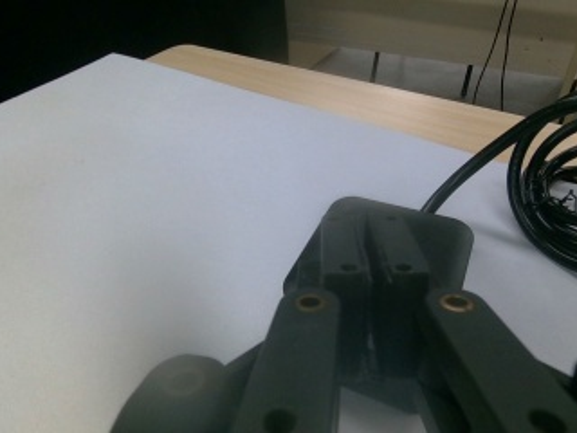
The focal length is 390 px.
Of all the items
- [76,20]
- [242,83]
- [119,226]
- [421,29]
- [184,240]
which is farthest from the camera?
[421,29]

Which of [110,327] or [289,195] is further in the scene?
[289,195]

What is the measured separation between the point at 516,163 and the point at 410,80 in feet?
4.47

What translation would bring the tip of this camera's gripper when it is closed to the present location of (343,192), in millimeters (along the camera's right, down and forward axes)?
(17, -22, 144)

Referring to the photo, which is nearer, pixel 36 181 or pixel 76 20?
pixel 36 181

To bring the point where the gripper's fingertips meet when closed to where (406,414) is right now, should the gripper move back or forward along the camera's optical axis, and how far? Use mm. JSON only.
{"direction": "forward", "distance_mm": 41}

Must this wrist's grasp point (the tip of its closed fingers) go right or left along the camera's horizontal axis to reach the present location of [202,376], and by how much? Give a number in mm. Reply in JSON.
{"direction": "left", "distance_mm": 32}

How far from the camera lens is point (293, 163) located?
0.941 feet

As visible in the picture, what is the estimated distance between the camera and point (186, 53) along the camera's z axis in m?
0.54

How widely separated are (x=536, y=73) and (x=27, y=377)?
4.673ft

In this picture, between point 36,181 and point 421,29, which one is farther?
point 421,29

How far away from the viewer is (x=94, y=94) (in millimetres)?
432

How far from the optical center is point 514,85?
4.001ft

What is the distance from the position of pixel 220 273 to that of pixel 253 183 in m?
0.08

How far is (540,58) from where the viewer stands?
3.701ft

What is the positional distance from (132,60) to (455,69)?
1.31 meters

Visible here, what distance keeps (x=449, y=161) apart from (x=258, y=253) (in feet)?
0.47

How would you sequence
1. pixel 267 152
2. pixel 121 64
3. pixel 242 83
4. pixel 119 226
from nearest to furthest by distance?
pixel 119 226
pixel 267 152
pixel 242 83
pixel 121 64

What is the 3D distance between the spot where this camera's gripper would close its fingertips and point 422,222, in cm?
5.3

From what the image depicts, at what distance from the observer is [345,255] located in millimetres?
90

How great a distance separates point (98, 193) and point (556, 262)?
300mm

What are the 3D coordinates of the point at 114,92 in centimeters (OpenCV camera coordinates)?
(-18.1, -12.9, 42.6)

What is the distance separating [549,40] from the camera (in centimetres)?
108.5

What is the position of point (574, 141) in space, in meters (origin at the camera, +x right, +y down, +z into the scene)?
(0.216, -0.057, 0.276)

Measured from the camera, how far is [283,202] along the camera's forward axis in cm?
25.7

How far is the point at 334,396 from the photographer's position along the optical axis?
0.05 m

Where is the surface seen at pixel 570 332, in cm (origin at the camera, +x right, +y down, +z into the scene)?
(12.7, 5.2, 16.5)
